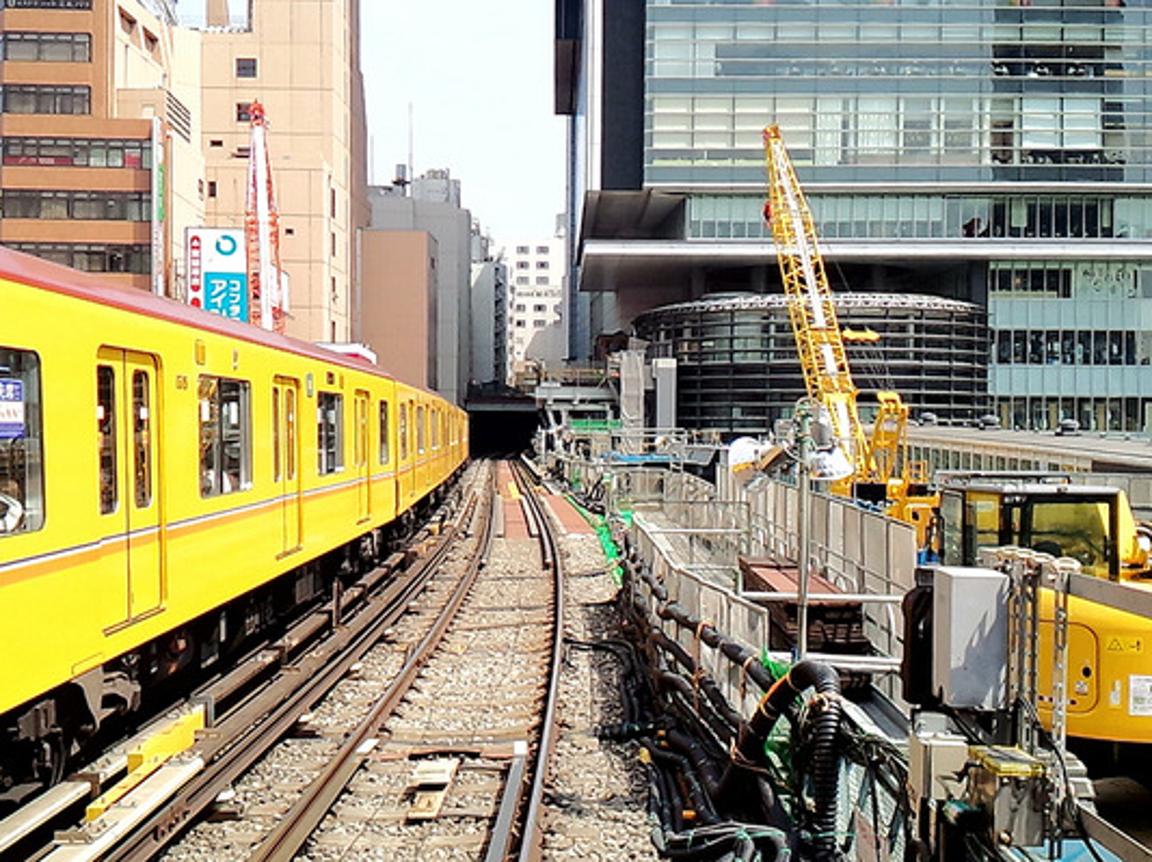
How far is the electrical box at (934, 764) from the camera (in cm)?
332.2
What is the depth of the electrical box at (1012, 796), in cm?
299.0
